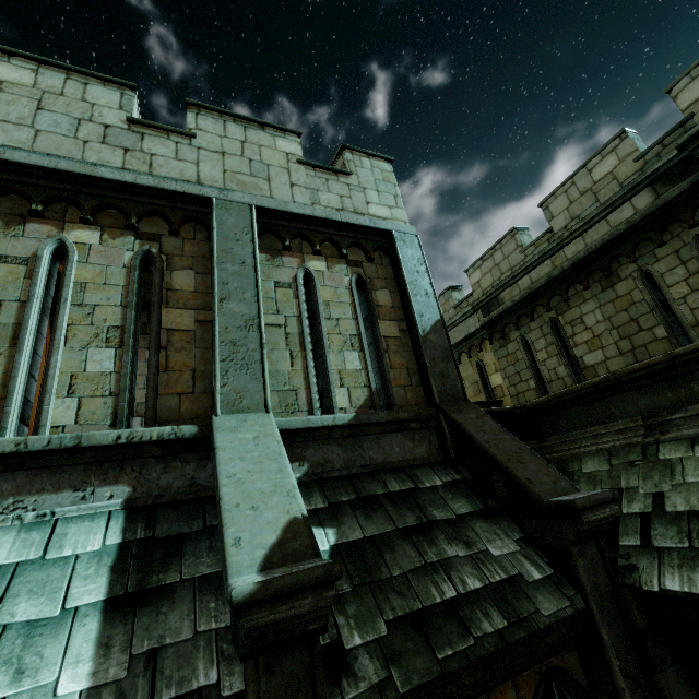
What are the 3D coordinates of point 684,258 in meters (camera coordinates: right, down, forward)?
(6.53, -1.78, 6.81)

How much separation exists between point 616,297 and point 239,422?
27.8 feet

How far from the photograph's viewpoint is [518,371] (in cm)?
1019

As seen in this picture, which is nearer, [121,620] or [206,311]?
[121,620]

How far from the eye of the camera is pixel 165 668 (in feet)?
7.83

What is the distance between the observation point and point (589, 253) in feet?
26.9

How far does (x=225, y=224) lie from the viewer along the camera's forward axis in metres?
5.19

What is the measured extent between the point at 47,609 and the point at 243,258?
4.14m

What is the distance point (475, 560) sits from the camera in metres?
3.64

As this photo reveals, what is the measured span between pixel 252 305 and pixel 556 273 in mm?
7877

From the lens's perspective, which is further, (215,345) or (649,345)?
(649,345)

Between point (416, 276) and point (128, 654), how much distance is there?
5.91 metres

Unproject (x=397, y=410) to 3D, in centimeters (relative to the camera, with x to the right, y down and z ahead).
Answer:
(71, 91, 526)

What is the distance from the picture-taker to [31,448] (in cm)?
331

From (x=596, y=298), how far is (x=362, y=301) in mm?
6013

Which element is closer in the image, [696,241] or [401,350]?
[401,350]

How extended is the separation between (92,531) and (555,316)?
10124 millimetres

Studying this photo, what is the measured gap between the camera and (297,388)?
4.83 meters

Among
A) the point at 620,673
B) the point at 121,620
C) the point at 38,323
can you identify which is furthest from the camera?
the point at 38,323

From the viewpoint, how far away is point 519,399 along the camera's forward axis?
10.1 meters

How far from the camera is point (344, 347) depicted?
17.8ft

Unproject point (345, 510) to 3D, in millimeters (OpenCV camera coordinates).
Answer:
(-43, 1793, 3891)

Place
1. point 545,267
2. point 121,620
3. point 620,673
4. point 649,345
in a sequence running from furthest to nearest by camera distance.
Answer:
point 545,267
point 649,345
point 620,673
point 121,620
